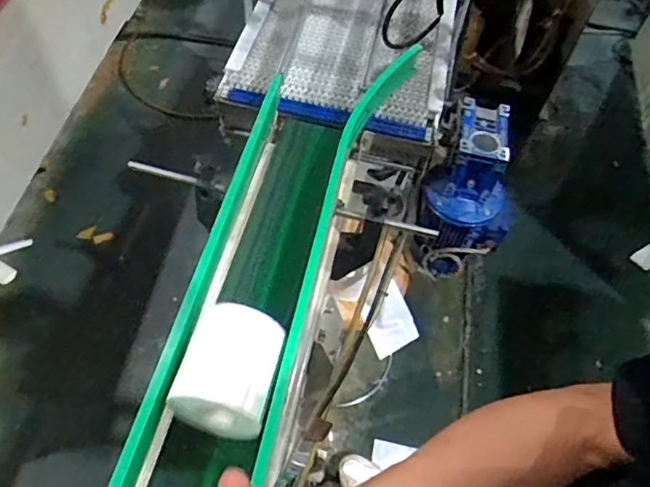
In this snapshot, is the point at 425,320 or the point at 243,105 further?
the point at 425,320

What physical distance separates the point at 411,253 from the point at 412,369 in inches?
18.96

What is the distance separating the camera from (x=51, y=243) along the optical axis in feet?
5.645

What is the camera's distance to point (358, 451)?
1.415m

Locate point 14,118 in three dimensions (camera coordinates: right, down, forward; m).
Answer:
(-0.905, -0.365, 1.630)

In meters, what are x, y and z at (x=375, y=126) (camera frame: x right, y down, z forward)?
(0.087, -0.202, 0.963)

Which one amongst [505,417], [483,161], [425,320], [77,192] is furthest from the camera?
[77,192]

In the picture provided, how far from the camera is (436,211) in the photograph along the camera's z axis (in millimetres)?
1056

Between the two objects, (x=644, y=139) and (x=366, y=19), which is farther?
(x=644, y=139)

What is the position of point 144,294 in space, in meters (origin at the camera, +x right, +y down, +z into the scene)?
(-0.559, 0.156, 1.732)

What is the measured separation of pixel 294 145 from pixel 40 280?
108.6 centimetres

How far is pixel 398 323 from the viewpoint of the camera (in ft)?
3.706

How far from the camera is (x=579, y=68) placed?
6.402 feet

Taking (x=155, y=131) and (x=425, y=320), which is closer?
(x=425, y=320)

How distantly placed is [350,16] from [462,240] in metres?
0.509

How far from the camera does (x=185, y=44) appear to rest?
2.287 m

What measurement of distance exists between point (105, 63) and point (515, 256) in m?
1.671

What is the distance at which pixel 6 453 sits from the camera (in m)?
1.389

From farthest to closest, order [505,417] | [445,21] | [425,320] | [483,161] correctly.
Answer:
1. [425,320]
2. [445,21]
3. [483,161]
4. [505,417]

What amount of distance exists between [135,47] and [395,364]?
160.4 cm

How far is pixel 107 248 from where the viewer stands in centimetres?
175.2

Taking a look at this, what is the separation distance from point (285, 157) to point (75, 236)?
1084 mm

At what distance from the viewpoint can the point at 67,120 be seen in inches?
71.05
